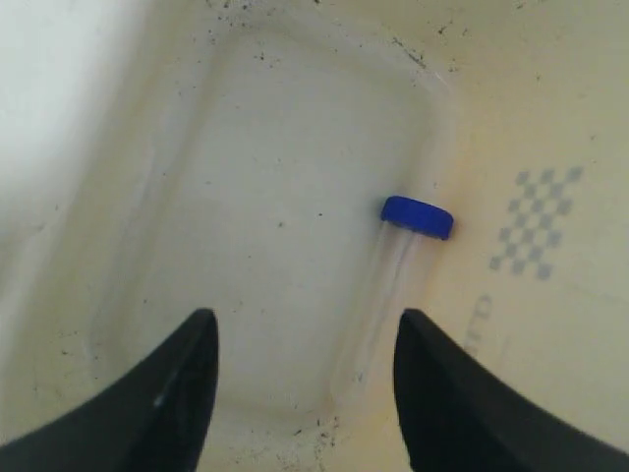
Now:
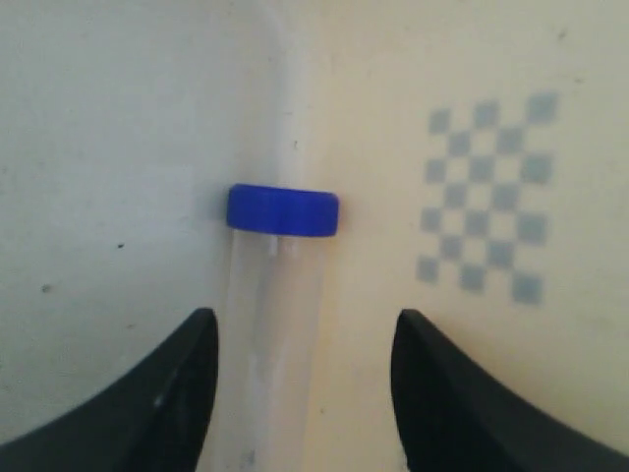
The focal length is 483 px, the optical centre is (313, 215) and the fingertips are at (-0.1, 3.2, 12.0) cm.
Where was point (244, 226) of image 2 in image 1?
[389, 219]
